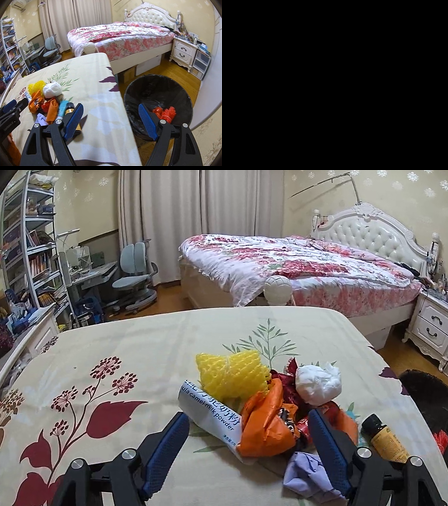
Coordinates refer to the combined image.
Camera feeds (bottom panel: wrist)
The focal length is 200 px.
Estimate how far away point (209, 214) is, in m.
2.18
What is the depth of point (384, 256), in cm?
160.1
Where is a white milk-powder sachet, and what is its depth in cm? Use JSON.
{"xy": [209, 413], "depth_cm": 16.3}
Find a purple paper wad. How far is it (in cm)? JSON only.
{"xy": [305, 475], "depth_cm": 13.0}
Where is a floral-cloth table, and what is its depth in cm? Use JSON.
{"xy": [115, 355], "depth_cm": 27.6}
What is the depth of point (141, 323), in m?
0.36
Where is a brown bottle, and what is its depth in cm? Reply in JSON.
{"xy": [386, 439], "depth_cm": 14.4}
